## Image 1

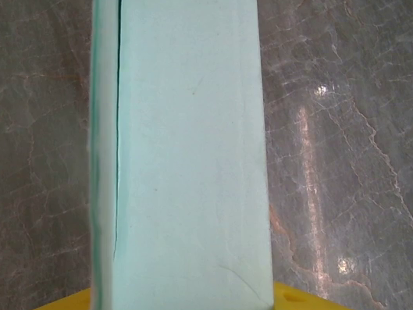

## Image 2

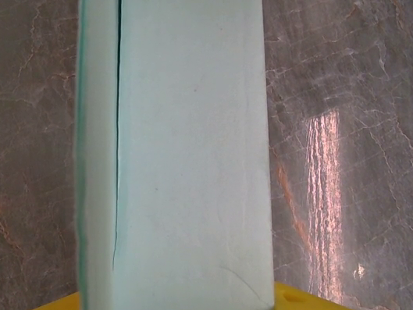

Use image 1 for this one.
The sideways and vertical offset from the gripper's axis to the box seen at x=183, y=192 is 2 millimetres to the left and 37 millimetres up.
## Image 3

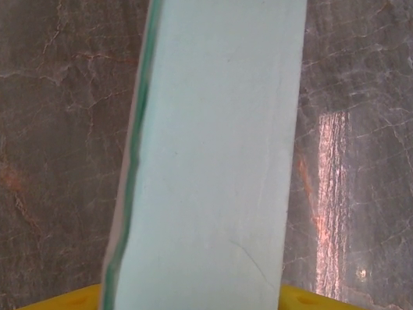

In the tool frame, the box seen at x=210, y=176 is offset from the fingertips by 4 millimetres to the right, 42 millimetres up and 3 millimetres back.
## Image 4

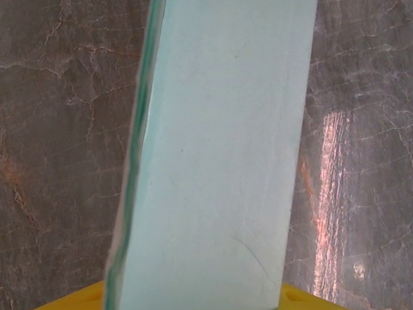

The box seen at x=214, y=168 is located 44 millimetres from the end effector's fingertips.
